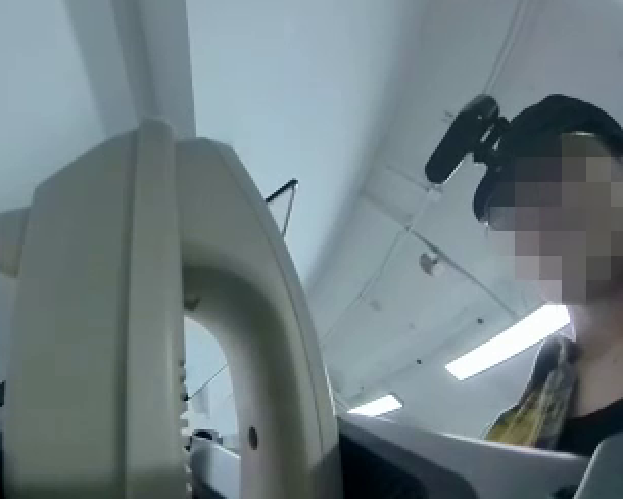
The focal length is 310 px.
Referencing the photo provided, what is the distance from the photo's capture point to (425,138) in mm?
1888

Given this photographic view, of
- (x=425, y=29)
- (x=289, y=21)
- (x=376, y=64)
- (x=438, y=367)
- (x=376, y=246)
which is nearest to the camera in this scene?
(x=289, y=21)

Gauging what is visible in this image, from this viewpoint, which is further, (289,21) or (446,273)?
(446,273)

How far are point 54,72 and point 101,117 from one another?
0.15 m

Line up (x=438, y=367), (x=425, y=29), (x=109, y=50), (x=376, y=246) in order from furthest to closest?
(x=438, y=367), (x=376, y=246), (x=425, y=29), (x=109, y=50)

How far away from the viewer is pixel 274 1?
592mm

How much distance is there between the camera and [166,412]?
2.09 inches

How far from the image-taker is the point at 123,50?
0.49 meters

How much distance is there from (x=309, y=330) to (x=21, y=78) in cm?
63.1

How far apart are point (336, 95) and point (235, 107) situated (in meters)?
0.55

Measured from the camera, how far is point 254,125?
0.80 m

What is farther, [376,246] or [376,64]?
[376,246]

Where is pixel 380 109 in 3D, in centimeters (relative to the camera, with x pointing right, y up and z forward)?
(39.2, 72.2, 165.2)

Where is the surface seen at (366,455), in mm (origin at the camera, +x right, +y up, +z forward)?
(18, -52, 75)

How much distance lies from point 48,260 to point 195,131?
645 millimetres

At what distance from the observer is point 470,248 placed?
2.13 m

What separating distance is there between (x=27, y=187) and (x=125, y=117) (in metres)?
0.28

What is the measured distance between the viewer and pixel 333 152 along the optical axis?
144.3cm

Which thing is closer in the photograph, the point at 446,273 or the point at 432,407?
the point at 446,273

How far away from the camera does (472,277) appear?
2228 mm

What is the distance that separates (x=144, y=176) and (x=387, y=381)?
4.02 m

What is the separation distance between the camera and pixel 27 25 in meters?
0.30

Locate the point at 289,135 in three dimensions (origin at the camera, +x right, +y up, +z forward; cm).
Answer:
(-5.9, 37.0, 100.8)
